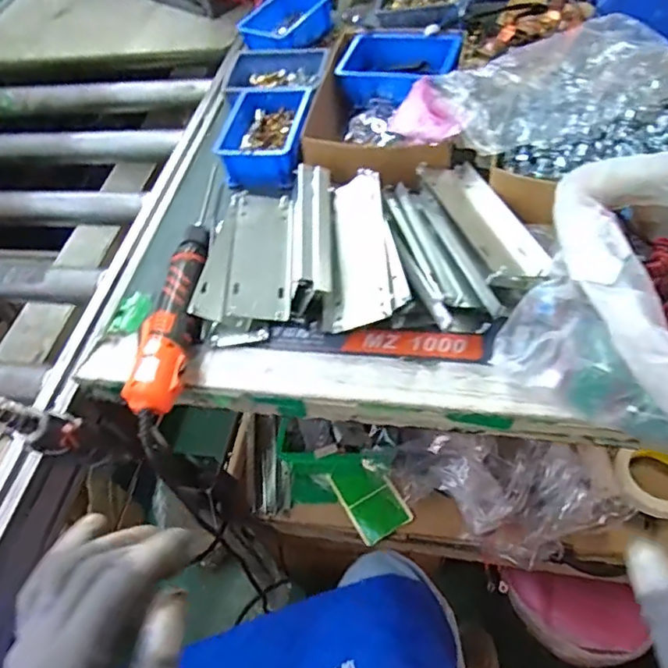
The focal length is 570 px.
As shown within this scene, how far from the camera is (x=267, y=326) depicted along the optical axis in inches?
22.71

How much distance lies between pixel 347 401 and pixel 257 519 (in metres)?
0.43

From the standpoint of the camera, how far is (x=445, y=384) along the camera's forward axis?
52.5 centimetres

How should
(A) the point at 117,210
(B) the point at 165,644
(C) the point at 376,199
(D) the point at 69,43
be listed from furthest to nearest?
(D) the point at 69,43, (A) the point at 117,210, (C) the point at 376,199, (B) the point at 165,644

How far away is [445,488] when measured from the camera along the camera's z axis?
75.8 cm

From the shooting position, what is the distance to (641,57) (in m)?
0.62

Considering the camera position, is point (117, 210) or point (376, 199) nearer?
point (376, 199)

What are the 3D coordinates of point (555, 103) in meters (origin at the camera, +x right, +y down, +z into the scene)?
(0.248, -0.259, 0.638)

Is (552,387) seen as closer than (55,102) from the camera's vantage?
Yes

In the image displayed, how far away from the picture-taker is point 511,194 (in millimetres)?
600

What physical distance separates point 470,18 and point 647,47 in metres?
0.34

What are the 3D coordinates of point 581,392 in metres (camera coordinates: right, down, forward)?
(0.205, 0.049, 0.471)

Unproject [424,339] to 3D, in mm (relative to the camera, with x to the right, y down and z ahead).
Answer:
(87, 6, 552)

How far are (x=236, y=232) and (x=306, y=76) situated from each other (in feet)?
1.02

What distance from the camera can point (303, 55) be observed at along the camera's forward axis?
0.82 m

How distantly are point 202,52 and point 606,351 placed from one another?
3.152 ft

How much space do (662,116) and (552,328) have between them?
31.3cm

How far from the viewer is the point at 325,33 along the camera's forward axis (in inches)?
36.45

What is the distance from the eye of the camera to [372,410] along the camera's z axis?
527 mm

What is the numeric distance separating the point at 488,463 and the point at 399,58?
0.57m

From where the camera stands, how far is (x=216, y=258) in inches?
23.96

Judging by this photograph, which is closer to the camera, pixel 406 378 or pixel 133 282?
pixel 406 378

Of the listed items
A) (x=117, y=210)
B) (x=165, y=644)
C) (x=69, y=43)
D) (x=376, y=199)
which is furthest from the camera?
(x=69, y=43)
